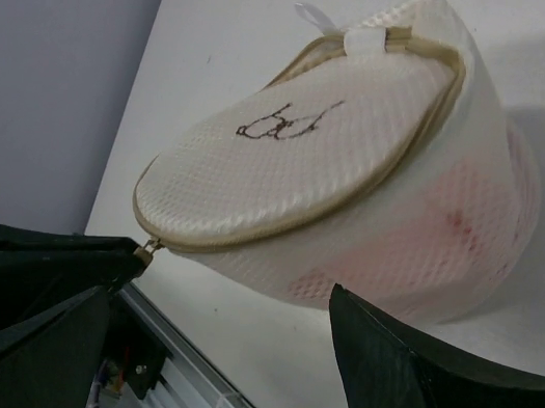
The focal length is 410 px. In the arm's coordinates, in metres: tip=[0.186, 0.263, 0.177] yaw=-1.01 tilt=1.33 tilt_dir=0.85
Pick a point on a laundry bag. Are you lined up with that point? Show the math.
Laundry bag: pixel (376, 173)
Where the gripper would land if lowered vertically: (431, 333)
Offset right in the image ≈ 0.053 m, ignoring height (the point only appears left of the landing spot because of the viewpoint)
Offset up in the image ≈ 0.039 m
Image right, in the arm's axes = (cos(yaw), sin(yaw)) = (cos(-1.01), sin(-1.01)) = (0.532, -0.847)
Image up, in the arm's axes = (-sin(yaw), cos(yaw)) = (0.847, 0.532)
Move = offset right × image right + offset up × image up = 0.053 × (0.532, -0.847) + 0.039 × (0.847, 0.532) = (0.061, -0.024) m
Goal = tip + move = (0.186, 0.263) + (0.061, -0.024) = (0.247, 0.239) m
Distance to move = √(0.061² + (-0.024)²) = 0.066 m
Lined up (within 0.02 m)? 0.066 ≥ 0.02, so no
